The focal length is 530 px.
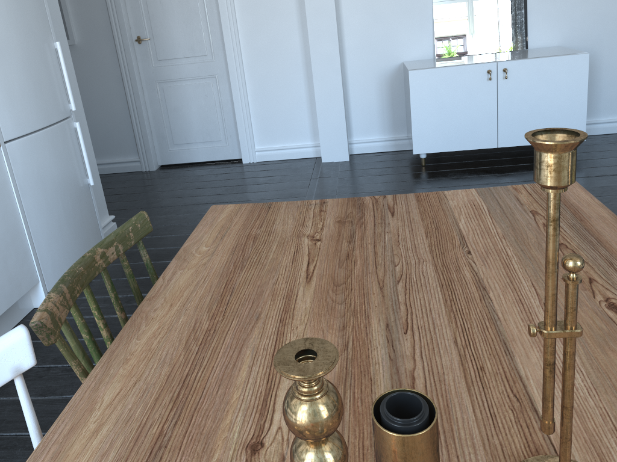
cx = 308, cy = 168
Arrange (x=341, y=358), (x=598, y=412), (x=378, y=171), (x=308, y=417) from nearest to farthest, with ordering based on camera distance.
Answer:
(x=308, y=417), (x=598, y=412), (x=341, y=358), (x=378, y=171)

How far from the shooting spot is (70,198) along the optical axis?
109 inches

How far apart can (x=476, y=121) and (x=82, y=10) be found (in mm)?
3255

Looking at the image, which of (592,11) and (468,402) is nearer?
(468,402)

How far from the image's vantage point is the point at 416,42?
4191 mm

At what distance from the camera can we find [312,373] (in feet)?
1.44

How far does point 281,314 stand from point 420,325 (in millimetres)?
251

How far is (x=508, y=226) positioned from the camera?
3.99 feet

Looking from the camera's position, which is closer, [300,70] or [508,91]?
[508,91]

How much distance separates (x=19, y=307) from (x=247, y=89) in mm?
2506

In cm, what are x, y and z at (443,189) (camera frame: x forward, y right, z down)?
(349, 88, 14)

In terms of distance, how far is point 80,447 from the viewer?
709 millimetres

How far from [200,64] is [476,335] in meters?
3.97

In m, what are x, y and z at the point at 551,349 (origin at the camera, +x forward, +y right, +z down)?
(0.50, 0.23, 0.17)

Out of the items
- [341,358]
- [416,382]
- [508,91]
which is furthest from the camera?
[508,91]

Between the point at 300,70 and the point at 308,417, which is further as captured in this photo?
the point at 300,70

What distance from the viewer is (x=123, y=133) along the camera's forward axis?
466 centimetres

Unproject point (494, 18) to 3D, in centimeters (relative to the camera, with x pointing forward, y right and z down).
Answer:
(406, 142, -115)

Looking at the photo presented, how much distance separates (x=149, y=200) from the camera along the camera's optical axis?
3930 mm

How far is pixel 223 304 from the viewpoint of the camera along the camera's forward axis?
1.03 meters

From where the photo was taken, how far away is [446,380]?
76 cm

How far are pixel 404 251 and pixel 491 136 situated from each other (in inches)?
114

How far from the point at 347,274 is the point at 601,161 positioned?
10.6 feet
